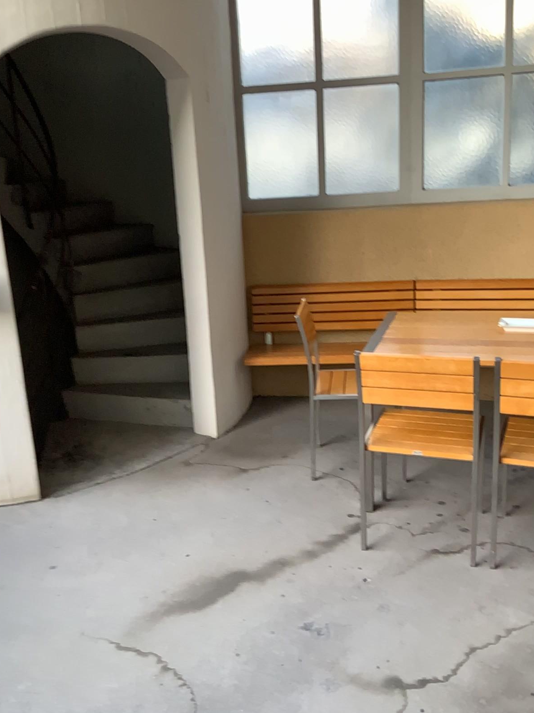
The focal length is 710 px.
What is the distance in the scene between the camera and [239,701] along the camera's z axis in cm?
213

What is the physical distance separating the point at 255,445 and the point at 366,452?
3.79ft

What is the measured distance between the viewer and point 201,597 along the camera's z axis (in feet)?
8.70

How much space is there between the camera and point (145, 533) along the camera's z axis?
3.13 metres

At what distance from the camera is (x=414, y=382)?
2.69 meters

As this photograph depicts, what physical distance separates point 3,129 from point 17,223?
626mm

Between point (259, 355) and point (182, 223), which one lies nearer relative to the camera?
point (182, 223)

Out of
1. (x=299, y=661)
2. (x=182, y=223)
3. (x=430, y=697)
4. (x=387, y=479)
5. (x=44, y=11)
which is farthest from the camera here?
(x=182, y=223)

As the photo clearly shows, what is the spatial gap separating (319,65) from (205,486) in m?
2.71

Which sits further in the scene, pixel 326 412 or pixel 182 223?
pixel 326 412

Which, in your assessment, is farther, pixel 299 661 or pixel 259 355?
pixel 259 355

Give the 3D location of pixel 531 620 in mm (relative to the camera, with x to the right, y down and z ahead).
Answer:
(895, 892, 2444)

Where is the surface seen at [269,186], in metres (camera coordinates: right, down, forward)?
(0.02, -1.12, 4.69)

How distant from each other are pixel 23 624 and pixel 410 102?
11.9 feet

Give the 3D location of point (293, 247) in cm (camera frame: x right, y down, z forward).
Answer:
(17, -71, 461)

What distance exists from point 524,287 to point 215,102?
2.17 m

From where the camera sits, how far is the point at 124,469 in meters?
3.84

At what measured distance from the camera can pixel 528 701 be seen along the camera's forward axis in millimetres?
2100

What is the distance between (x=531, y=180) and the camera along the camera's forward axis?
439 centimetres

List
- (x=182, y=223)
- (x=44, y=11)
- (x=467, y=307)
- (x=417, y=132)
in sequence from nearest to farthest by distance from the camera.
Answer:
(x=44, y=11) → (x=182, y=223) → (x=467, y=307) → (x=417, y=132)

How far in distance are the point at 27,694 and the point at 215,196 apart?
113 inches

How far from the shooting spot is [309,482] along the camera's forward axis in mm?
3584

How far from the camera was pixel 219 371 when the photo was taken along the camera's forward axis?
4.29 m
